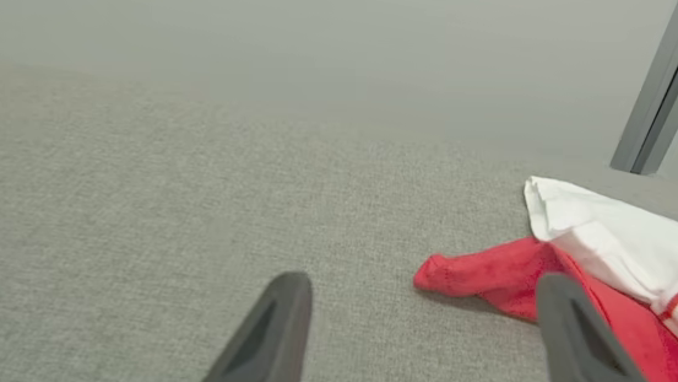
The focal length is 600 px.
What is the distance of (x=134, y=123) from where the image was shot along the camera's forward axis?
36.8 centimetres

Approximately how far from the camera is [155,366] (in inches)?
8.11

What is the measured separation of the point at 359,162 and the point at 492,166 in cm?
8.4

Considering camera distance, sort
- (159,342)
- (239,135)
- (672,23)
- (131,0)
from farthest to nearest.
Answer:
(131,0) → (672,23) → (239,135) → (159,342)

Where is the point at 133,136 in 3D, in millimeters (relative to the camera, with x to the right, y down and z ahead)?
(-109, -28, 349)

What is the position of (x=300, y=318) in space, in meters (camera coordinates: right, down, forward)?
(-0.006, 0.020, 0.096)

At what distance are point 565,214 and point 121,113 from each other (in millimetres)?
260

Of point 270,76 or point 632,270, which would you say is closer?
point 632,270

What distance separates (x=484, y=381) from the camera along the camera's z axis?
0.681 ft

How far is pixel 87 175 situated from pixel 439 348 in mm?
188

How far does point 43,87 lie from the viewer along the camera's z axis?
1.318 feet

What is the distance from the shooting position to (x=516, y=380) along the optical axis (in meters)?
0.210

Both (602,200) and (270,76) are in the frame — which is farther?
(270,76)

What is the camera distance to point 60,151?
32.7cm

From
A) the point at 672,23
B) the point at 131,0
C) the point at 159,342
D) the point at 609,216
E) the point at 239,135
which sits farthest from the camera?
the point at 131,0

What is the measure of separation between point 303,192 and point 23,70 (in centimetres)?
23.3

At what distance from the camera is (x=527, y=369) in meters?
0.214

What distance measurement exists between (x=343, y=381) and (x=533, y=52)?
54.4 centimetres

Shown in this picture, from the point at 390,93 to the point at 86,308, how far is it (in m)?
0.525

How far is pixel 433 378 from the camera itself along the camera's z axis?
0.207 meters

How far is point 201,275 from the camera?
0.246 metres

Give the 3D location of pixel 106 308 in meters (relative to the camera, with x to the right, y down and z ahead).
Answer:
(-0.082, 0.043, 0.227)

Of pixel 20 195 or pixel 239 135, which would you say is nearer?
pixel 20 195
